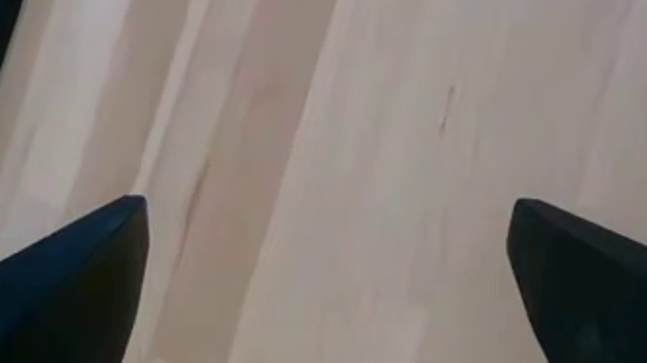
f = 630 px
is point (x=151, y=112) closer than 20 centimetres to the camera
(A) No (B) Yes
(A) No
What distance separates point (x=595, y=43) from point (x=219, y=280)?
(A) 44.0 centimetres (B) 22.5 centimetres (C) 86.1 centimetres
(B) 22.5 centimetres
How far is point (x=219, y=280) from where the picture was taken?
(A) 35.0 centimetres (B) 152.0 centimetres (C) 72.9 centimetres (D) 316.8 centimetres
(A) 35.0 centimetres
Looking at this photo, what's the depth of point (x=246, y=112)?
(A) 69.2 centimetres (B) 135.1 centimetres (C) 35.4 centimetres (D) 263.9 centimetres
(C) 35.4 centimetres
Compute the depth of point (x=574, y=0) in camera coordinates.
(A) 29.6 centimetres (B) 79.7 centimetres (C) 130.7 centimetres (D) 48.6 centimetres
(A) 29.6 centimetres
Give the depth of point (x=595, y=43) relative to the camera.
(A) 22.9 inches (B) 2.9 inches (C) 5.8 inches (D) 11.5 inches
(D) 11.5 inches
